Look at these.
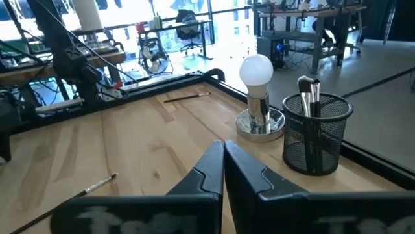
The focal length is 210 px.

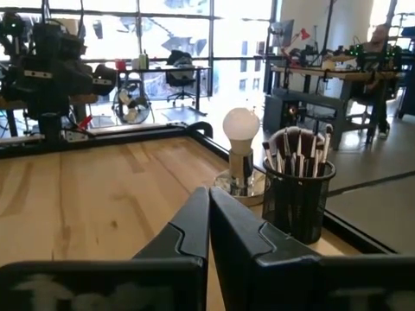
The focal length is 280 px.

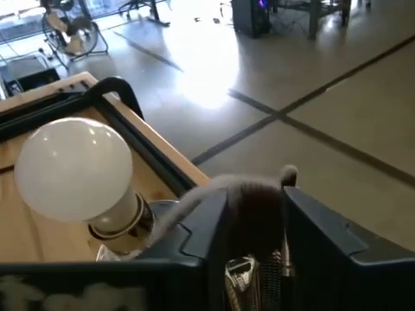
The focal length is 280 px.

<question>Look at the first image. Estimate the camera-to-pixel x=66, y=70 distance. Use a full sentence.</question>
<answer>The distance between the lens and pixel x=66, y=70 is 0.54 metres.</answer>
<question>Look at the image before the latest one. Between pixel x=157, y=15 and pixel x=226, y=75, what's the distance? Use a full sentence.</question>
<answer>The direct distance between pixel x=157, y=15 and pixel x=226, y=75 works out to 1.52 metres.</answer>
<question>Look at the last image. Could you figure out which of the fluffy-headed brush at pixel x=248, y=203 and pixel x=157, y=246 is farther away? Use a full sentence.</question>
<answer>Between the fluffy-headed brush at pixel x=248, y=203 and pixel x=157, y=246, the more distant from the lens is the fluffy-headed brush at pixel x=248, y=203.</answer>
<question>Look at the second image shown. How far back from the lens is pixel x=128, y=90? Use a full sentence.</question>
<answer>Looking through the camera, pixel x=128, y=90 is about 4.18 metres away.</answer>
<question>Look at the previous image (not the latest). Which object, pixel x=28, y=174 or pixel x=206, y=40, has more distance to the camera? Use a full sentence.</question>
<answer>Ranking pixel x=28, y=174 and pixel x=206, y=40 by depth, the farther comes out as pixel x=206, y=40.</answer>
